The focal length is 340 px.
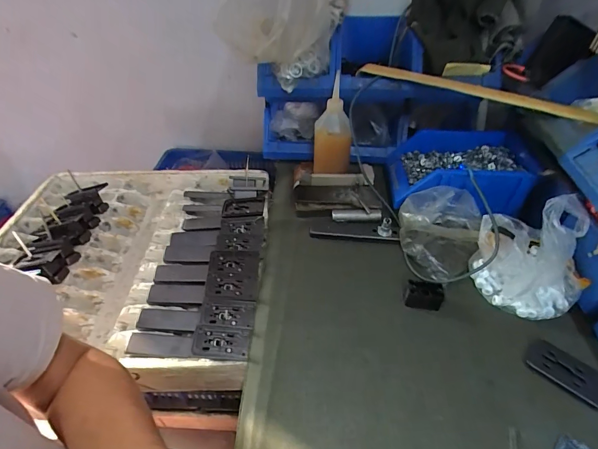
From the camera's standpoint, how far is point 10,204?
5.067 feet

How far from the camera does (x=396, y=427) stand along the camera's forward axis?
15.63 inches

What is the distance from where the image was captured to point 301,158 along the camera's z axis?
0.775 m

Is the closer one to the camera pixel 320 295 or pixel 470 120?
pixel 320 295

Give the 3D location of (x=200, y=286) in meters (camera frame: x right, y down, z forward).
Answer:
(-0.172, 0.108, 0.594)

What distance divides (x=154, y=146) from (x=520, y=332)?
1308mm

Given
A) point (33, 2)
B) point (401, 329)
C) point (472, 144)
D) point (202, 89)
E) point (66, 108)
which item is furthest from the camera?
point (66, 108)

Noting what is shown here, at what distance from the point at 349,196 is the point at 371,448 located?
16.30 inches

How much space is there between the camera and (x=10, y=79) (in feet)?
4.322

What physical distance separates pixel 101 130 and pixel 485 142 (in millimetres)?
1374

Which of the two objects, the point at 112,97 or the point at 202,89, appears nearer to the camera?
the point at 202,89

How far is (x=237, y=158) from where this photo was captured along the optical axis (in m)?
1.230

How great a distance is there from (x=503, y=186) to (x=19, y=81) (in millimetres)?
1686

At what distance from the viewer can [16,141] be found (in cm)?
145.4

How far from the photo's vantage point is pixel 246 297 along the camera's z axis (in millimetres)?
545

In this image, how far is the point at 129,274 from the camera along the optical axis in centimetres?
68.5

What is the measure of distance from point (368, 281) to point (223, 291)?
0.780ft

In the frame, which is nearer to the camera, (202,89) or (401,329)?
(401,329)

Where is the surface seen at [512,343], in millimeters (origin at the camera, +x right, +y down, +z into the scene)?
(297, 166, 472)

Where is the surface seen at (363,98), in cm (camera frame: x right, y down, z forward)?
(13.1, -25.4, 68.4)

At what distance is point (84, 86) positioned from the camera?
49.46 inches

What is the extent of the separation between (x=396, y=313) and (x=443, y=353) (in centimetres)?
8.0

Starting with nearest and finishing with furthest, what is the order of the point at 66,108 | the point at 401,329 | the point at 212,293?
the point at 401,329
the point at 212,293
the point at 66,108
